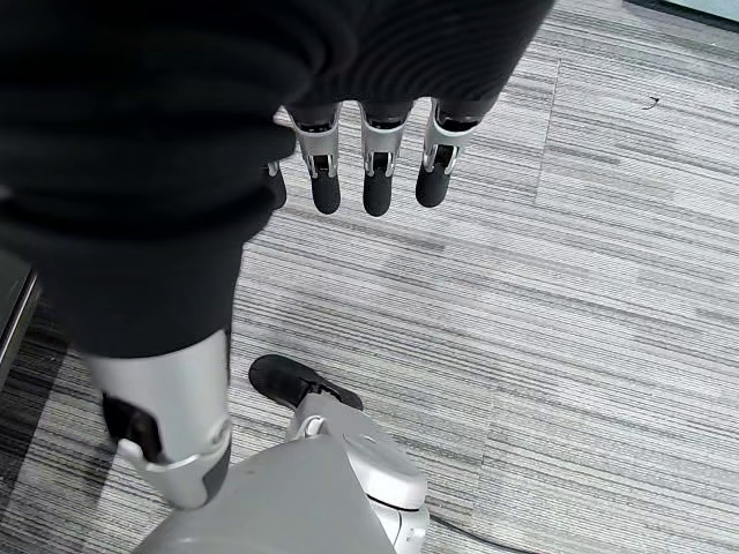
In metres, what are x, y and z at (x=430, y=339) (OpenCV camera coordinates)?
(0.122, 0.071, 0.563)

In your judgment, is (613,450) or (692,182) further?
(692,182)

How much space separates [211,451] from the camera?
88 millimetres

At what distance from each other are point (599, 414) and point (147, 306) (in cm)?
63.7

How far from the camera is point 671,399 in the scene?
0.53m

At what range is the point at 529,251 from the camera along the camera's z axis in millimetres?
589

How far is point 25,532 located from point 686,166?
1.21 metres

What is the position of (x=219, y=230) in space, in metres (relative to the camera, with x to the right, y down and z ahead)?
(-0.024, -0.012, 0.068)

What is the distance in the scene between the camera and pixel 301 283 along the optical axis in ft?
1.98

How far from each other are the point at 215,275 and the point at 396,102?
0.186 ft

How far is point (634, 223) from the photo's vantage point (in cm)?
59.3

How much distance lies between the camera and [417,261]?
599mm

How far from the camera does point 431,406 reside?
54.0cm

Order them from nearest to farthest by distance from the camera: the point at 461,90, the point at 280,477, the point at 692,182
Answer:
the point at 461,90 → the point at 280,477 → the point at 692,182

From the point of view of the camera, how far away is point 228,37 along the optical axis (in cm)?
5.0

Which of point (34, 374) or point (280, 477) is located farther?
point (34, 374)

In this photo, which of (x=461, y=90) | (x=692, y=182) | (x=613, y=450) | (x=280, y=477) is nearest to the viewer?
(x=461, y=90)

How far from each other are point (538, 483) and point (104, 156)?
0.62m

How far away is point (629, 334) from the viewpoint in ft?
1.82

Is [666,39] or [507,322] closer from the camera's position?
[507,322]

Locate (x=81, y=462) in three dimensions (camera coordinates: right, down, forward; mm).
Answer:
(-417, 261, 563)

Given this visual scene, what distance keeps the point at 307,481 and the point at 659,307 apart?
63.4 cm

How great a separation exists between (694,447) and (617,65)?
65.8cm
